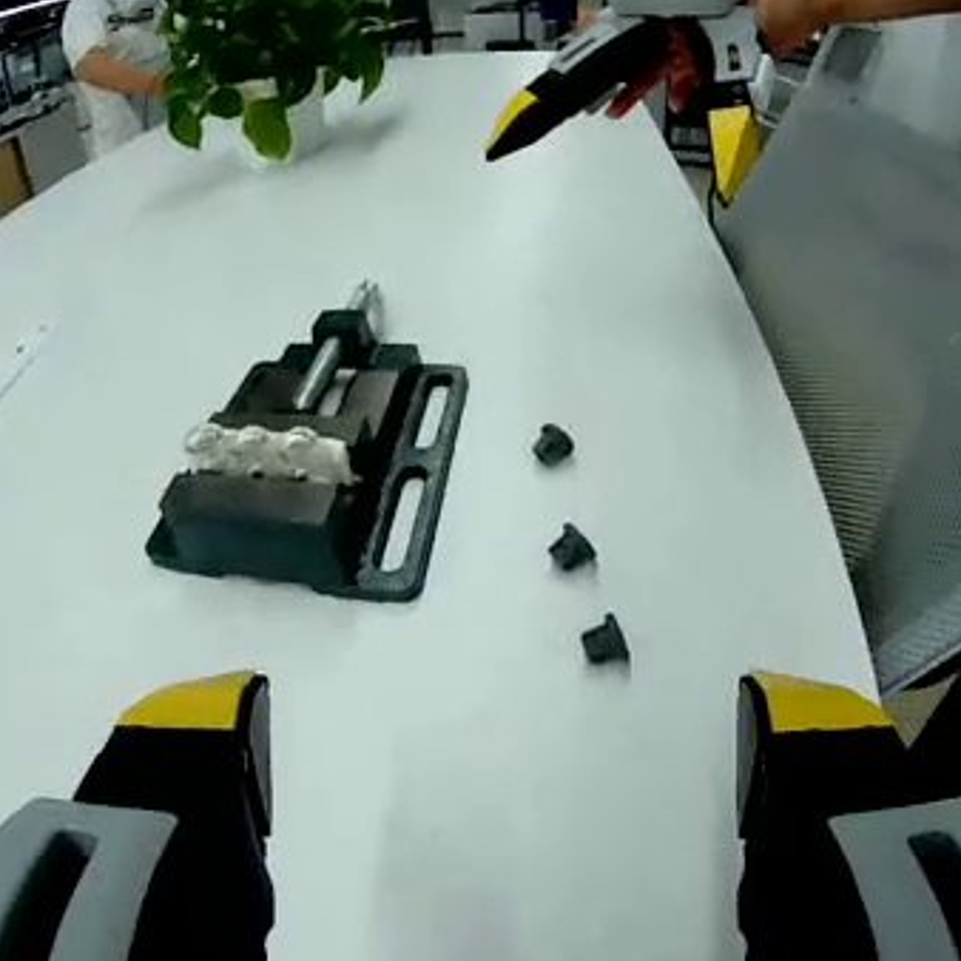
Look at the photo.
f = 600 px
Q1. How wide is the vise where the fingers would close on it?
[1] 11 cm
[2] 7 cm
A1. [1] 11 cm

